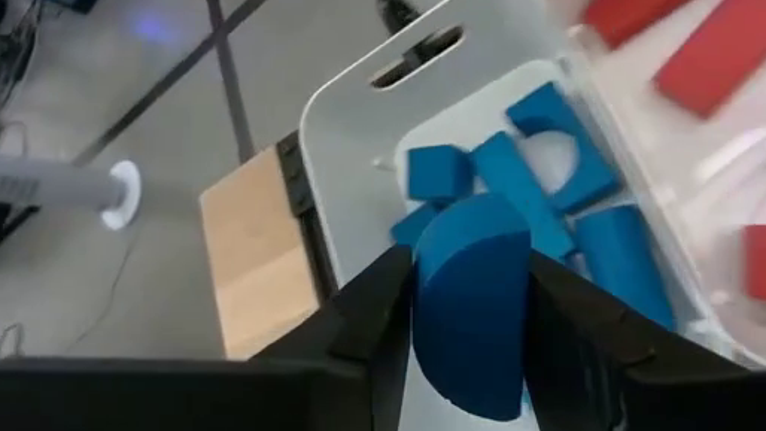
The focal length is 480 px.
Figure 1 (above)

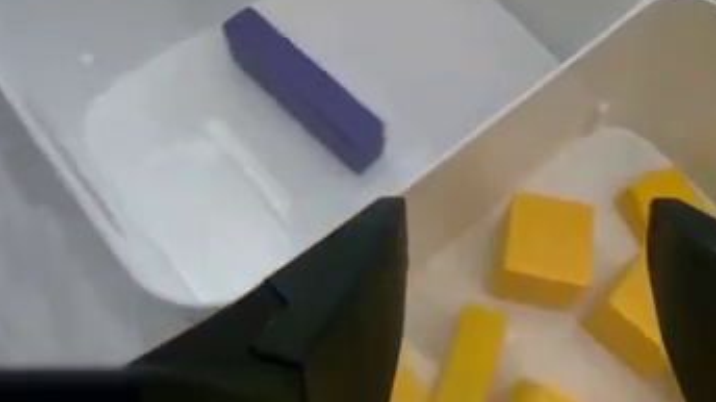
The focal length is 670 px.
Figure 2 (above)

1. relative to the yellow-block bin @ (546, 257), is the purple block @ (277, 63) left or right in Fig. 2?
left
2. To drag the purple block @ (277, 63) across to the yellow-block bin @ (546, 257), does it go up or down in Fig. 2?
down
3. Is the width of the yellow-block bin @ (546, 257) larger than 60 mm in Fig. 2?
no
